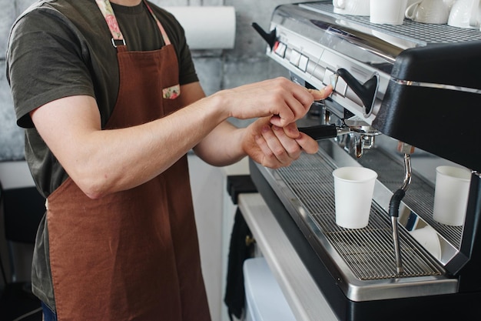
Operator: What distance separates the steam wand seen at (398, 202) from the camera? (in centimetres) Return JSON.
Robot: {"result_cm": 136.3}
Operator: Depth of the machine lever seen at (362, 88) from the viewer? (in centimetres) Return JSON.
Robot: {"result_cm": 124.6}
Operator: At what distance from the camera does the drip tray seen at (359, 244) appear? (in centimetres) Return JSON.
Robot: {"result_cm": 140.9}
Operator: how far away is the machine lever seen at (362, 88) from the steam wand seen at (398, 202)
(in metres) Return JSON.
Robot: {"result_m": 0.216}
